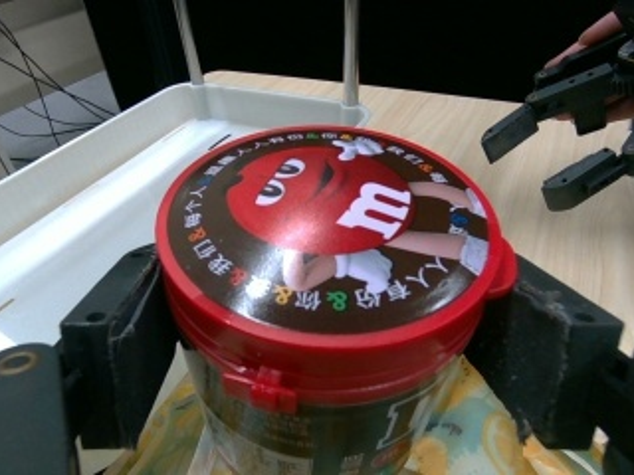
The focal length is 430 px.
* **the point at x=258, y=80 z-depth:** 60 cm
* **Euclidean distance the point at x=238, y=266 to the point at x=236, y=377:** 2 cm
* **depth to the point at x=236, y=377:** 7 cm
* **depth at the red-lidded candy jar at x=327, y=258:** 7 cm
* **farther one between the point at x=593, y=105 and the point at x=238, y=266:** the point at x=593, y=105
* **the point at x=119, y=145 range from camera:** 38 cm
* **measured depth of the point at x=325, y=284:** 7 cm
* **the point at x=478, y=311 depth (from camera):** 7 cm
